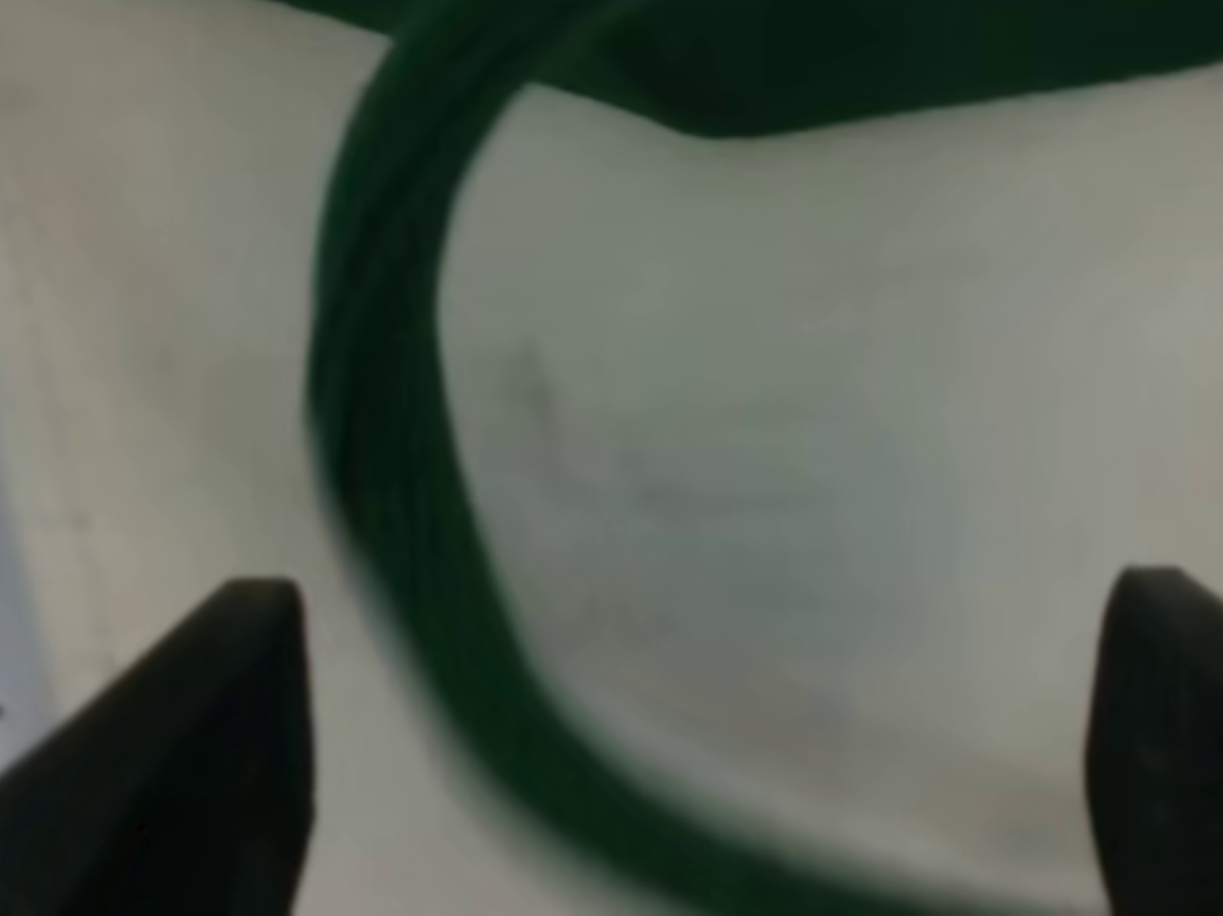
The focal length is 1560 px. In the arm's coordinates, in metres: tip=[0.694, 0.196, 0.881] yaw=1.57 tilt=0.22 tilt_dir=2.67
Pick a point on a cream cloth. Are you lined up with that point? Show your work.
Cream cloth: at (850, 372)
Spot straight below the gripper: (588, 321)
Offset right in the image ~ 0.043 m
Offset up in the image ~ -0.009 m
Image right, in the arm's axes = (cos(yaw), sin(yaw)) = (cos(1.57), sin(1.57)) = (0.001, 1.000)
Image up, in the arm's axes = (-sin(yaw), cos(yaw)) = (-1.000, 0.001)
Move = offset right * image right + offset up * image up = 0.043 * (0.001, 1.000) + (-0.009) * (-1.000, 0.001) = (0.009, 0.043) m
Goal = tip + move = (0.694, 0.196) + (0.009, 0.043) = (0.703, 0.239) m
Length of the move = sqrt(0.009**2 + 0.043**2) = 0.044 m
Lined up (within 0.02 m)? 0.044 >= 0.02, so no
